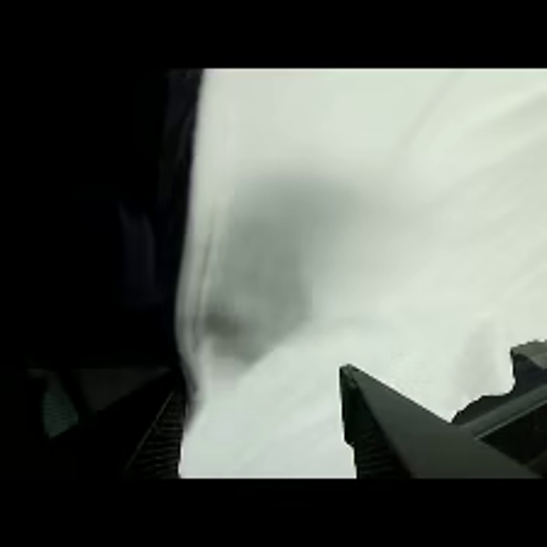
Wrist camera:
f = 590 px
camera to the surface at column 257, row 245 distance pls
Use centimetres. 18.7 cm
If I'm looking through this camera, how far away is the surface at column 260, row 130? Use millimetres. 158 mm
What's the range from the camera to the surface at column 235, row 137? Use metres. 0.155 m
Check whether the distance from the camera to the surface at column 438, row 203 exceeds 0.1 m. yep
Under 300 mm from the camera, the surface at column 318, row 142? yep
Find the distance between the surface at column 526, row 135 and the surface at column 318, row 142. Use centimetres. 11.3 cm
